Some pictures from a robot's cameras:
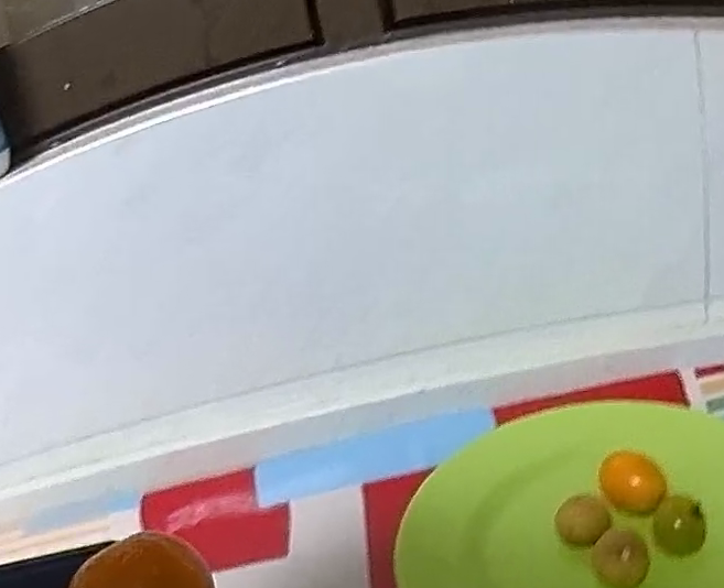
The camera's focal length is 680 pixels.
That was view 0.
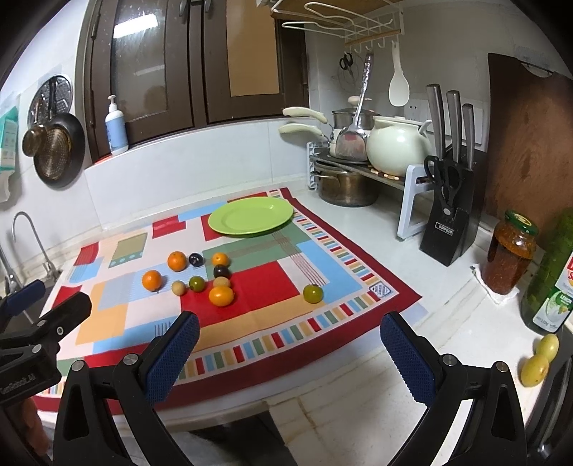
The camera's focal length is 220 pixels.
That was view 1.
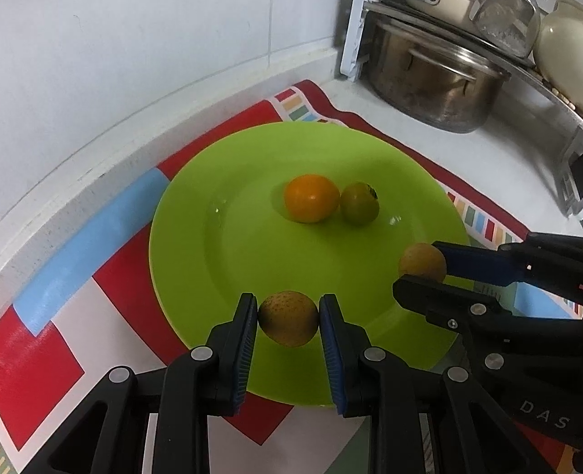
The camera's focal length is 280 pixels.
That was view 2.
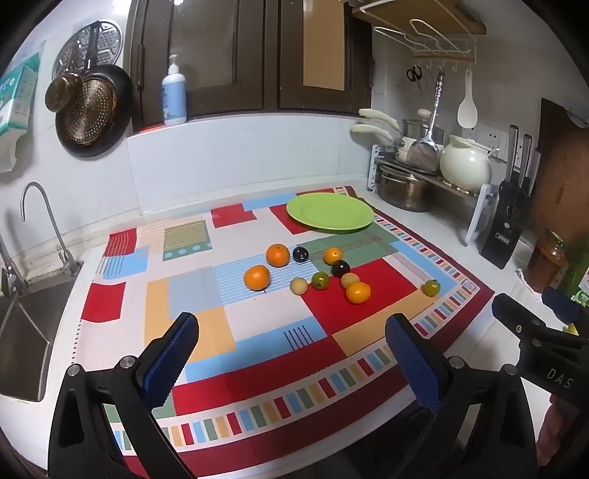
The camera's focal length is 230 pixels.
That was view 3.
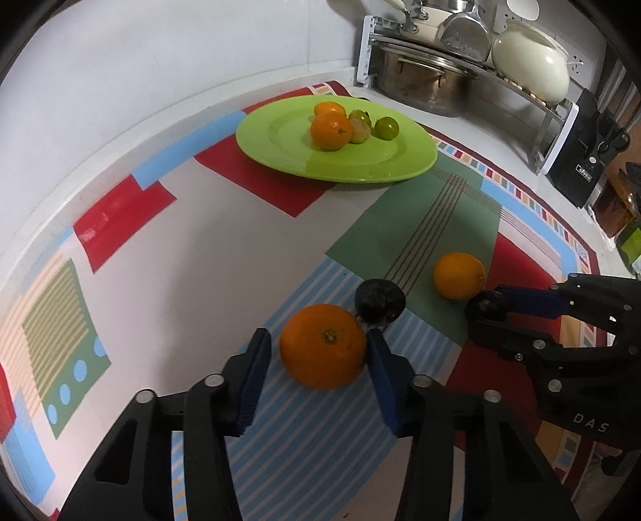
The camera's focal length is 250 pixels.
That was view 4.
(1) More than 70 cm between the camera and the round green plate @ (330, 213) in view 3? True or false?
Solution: False
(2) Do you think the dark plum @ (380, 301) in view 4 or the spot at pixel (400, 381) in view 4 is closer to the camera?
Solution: The spot at pixel (400, 381) in view 4
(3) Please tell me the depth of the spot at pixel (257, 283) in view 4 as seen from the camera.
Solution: ~15 cm
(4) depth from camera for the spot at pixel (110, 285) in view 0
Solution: ~41 cm
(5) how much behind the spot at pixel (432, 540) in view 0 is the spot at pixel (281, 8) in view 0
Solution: ~9 cm
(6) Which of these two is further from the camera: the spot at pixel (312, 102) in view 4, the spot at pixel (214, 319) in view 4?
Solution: The spot at pixel (312, 102) in view 4
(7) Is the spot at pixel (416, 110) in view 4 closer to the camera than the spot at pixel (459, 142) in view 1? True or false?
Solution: False
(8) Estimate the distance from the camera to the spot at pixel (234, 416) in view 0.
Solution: ~44 cm
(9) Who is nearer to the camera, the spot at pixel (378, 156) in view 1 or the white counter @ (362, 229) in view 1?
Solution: The spot at pixel (378, 156) in view 1
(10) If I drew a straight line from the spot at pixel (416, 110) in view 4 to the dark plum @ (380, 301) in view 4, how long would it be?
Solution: ~40 cm
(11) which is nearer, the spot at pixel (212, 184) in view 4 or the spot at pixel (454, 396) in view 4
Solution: The spot at pixel (454, 396) in view 4
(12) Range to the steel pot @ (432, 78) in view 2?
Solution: ~25 cm
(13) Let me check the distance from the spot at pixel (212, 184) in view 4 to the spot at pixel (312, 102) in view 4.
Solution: ~20 cm
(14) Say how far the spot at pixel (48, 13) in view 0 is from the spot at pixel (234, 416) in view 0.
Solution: ~32 cm
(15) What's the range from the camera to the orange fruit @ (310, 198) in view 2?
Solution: ~18 cm
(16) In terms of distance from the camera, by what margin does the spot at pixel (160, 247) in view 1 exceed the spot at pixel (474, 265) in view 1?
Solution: ~14 cm
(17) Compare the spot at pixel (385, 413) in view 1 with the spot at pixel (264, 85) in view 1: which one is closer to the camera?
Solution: The spot at pixel (385, 413) in view 1
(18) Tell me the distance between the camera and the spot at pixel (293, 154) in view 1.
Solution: ~68 cm
